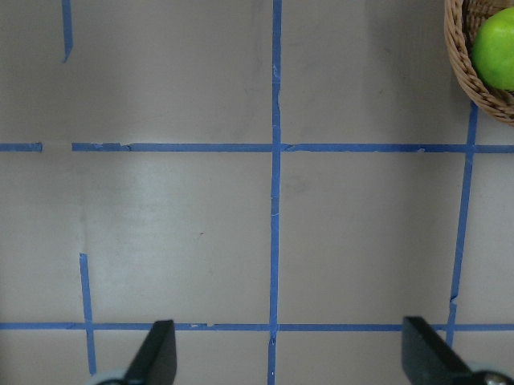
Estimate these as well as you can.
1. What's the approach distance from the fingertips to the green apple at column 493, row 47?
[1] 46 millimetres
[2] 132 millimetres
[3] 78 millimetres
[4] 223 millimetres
4
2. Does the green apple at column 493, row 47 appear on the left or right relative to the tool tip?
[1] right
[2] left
1
